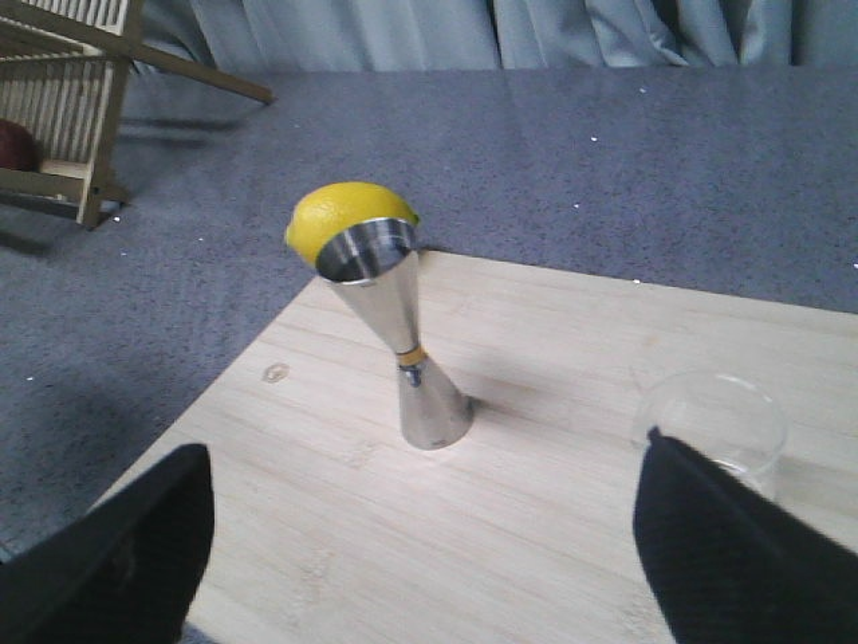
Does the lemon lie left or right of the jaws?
left
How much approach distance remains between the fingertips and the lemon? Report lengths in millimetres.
about 330mm
